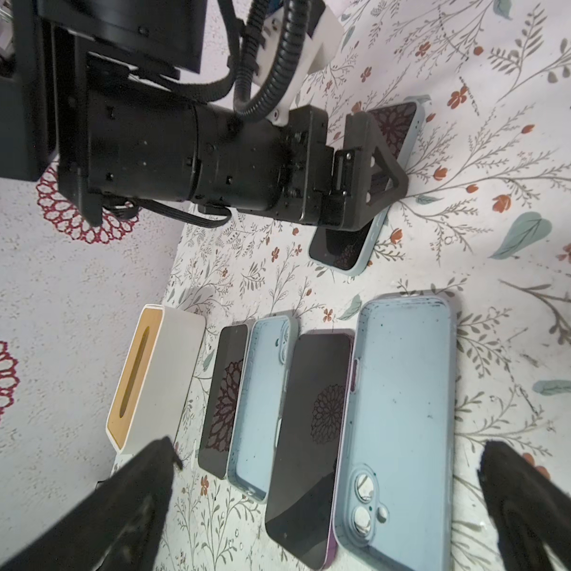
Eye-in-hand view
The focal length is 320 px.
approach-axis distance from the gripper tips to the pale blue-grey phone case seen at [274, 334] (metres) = 0.212
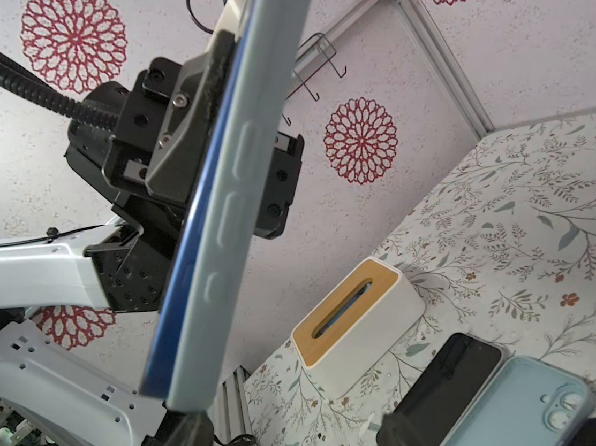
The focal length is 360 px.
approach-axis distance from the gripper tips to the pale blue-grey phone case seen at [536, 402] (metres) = 0.152
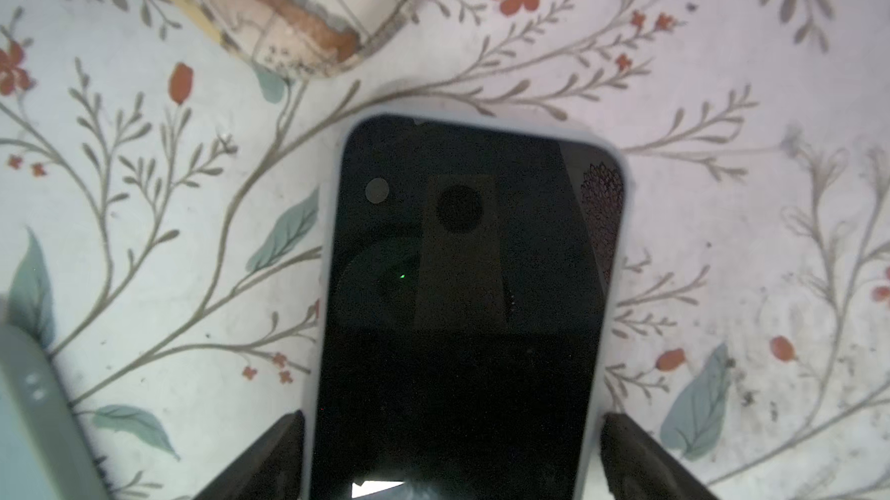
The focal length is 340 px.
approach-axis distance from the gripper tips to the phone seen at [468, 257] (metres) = 0.015
